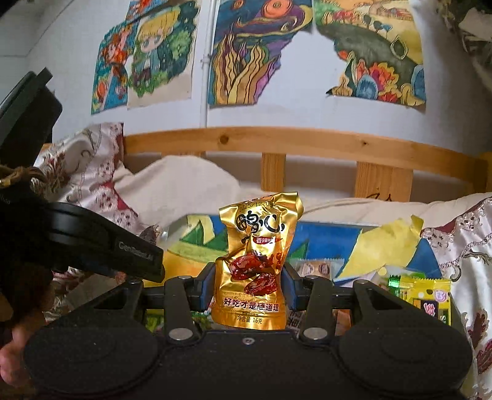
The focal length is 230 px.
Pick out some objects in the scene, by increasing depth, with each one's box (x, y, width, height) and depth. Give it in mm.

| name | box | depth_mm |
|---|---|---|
| colorful painting | [163, 214, 278, 71] | 347 |
| wooden bed headboard | [125, 127, 367, 75] | 372 |
| colorful painting | [208, 0, 104, 105] | 447 |
| white pipe | [200, 0, 20, 128] | 495 |
| colorful painting | [128, 0, 71, 108] | 543 |
| colorful painting | [91, 22, 46, 92] | 632 |

